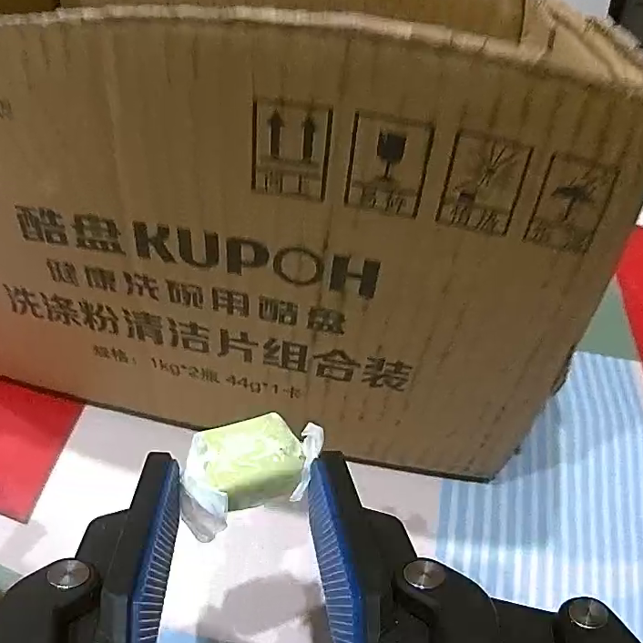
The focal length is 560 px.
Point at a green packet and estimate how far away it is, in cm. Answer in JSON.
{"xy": [247, 464], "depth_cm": 11.9}
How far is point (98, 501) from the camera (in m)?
0.194
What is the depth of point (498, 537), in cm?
17.9
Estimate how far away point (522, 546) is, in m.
0.176
